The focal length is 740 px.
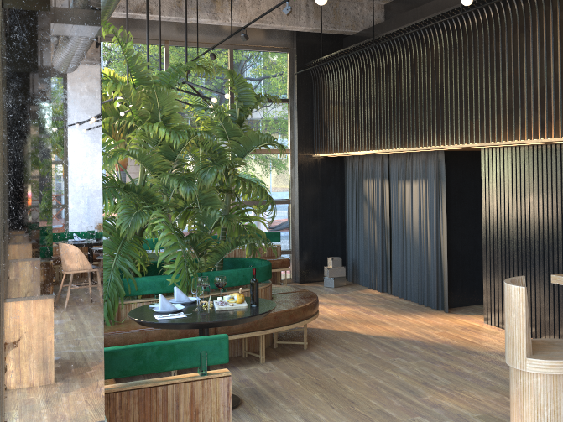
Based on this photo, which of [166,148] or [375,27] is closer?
[166,148]

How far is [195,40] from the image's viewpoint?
11.5m

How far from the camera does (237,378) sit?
675cm

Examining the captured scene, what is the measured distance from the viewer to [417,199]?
9.79m

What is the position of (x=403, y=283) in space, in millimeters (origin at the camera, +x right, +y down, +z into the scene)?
(1691, 1021, 10344)

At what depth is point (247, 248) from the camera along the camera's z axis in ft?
29.5

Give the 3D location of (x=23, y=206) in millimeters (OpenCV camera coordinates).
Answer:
(-1006, -23, 3170)

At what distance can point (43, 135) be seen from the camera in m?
3.18

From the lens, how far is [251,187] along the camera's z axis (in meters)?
8.58

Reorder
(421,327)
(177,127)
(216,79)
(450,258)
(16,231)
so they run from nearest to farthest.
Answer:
(16,231)
(177,127)
(421,327)
(450,258)
(216,79)

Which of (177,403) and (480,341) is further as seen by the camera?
(480,341)

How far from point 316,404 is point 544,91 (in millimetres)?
3390

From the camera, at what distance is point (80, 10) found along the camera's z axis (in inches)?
126

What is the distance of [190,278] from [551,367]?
3852 millimetres

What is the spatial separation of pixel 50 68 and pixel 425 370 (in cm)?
457

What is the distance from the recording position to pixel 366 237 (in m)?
11.4

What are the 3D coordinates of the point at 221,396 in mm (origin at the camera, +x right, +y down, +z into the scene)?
(-332, 1064, 4501)

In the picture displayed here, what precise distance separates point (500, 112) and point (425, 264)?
2951 millimetres

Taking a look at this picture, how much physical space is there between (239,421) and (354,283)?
21.1 ft

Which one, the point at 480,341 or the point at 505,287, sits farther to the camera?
the point at 480,341

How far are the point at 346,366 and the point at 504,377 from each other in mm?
1465

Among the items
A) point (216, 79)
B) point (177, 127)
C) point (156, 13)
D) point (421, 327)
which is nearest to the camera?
point (177, 127)

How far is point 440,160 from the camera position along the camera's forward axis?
9.16 m
